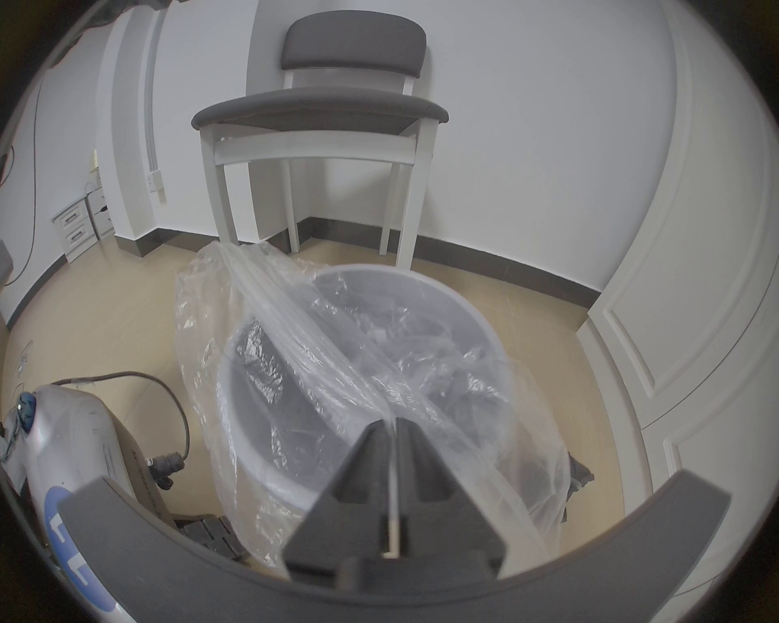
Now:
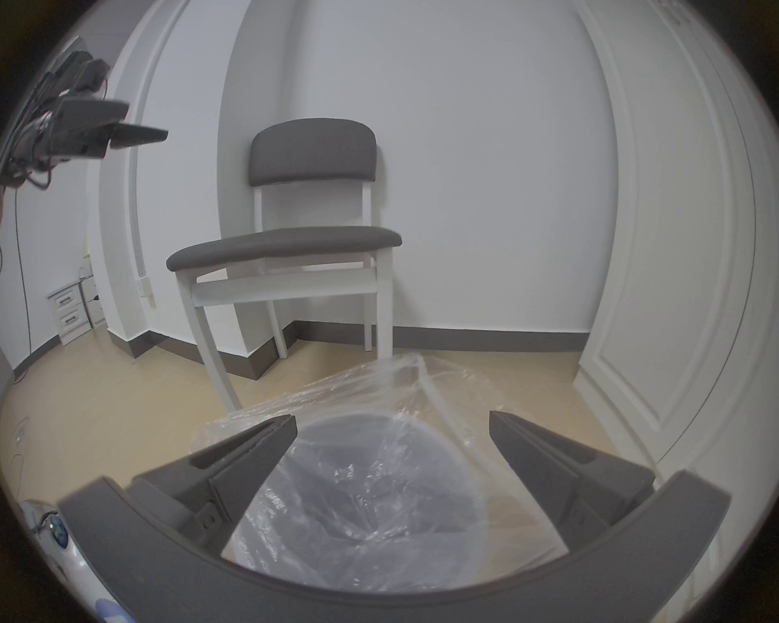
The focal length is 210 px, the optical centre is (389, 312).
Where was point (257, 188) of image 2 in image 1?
[289, 72]
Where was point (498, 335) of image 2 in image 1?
[515, 266]
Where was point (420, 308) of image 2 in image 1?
[444, 221]
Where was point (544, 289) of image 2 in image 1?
[572, 233]
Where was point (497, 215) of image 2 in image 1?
[543, 142]
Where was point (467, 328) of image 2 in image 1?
[487, 251]
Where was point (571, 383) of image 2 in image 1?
[574, 332]
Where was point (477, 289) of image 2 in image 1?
[506, 212]
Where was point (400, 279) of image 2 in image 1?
[428, 185]
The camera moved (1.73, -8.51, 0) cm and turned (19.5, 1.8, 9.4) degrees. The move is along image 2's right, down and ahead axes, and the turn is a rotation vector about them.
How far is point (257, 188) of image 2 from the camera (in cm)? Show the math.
Match in image 1: (289, 72)
Lens distortion: too large to triangulate
Depth by eye ≈ 51.9 cm
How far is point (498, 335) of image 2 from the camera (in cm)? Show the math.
Match in image 1: (515, 266)
Lens distortion: too large to triangulate
Depth by eye ≈ 74.7 cm
